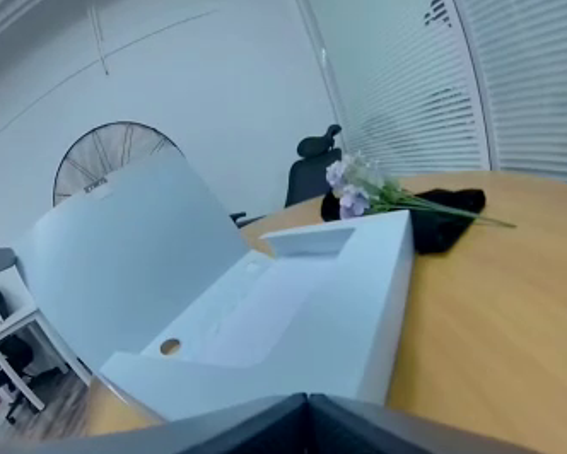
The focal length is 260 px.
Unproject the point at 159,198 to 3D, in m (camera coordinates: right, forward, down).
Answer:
(-0.205, 0.417, -0.050)

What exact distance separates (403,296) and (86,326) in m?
0.370

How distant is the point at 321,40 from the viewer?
143.6 centimetres

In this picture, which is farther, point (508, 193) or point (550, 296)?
point (508, 193)

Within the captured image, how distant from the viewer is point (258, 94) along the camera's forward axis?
1687mm

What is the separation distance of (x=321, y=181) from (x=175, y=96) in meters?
1.209

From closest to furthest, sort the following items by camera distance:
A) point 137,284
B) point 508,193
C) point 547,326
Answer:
point 547,326 < point 137,284 < point 508,193

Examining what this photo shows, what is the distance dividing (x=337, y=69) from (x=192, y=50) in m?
1.008

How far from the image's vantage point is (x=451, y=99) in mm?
688

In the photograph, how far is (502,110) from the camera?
0.531 meters

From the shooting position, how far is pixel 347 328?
0.142m

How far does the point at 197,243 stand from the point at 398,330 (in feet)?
1.133

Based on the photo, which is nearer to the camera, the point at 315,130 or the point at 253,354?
the point at 253,354

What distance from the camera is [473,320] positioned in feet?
0.577

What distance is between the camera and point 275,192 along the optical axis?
5.964 ft

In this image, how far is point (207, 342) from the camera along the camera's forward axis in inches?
10.69

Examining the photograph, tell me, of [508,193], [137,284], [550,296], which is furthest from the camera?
[508,193]

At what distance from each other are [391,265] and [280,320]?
134 mm

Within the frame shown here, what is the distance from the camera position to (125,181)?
0.393m

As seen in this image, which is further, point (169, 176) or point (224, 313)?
point (169, 176)

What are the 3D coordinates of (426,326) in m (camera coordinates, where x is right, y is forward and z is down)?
(0.125, 0.193, 0.086)

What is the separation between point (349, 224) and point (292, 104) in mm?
1585

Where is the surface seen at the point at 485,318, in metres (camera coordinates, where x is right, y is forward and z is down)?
(0.173, 0.171, 0.074)
